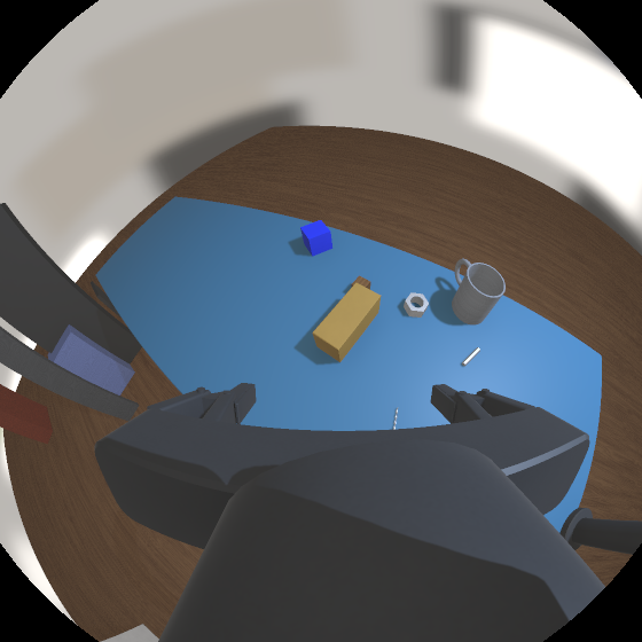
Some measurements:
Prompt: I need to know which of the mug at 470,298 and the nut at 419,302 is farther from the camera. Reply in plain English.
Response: The nut is the more distant one.

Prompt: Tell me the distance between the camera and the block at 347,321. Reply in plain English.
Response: Estimated at 367 mm.

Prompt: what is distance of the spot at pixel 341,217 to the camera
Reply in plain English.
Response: The depth is 2086 mm.

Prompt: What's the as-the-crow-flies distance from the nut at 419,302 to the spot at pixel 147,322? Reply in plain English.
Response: Roughly 617 mm in a straight line.

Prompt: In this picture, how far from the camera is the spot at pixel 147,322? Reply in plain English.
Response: 495 mm.

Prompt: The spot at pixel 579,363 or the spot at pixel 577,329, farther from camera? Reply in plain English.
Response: The spot at pixel 577,329.

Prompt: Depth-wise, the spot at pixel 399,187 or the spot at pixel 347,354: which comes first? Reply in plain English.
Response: The spot at pixel 347,354.

